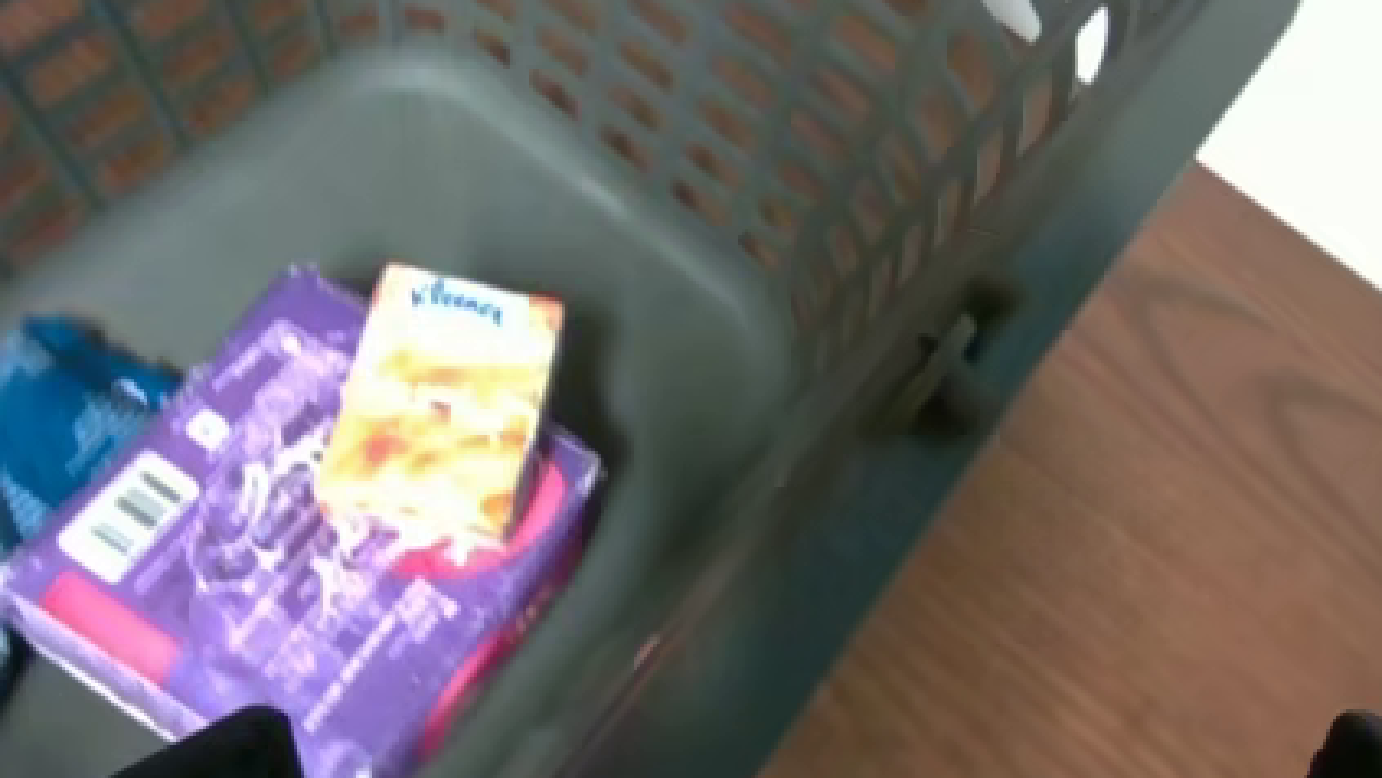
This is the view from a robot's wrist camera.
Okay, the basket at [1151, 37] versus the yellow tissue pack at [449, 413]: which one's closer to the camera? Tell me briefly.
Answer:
It looks like the basket is nearer.
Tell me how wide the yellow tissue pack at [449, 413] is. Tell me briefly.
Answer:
Close to 56 millimeters.
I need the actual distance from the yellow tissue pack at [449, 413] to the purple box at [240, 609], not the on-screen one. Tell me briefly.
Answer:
My estimate is 77 millimeters.
